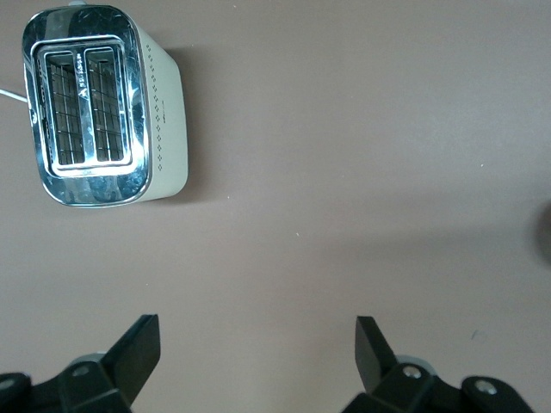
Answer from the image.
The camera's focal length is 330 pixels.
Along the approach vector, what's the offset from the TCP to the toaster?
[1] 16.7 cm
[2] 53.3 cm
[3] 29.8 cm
3

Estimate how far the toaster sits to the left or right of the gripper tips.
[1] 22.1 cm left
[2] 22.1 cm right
1

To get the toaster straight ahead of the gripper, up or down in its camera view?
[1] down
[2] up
2

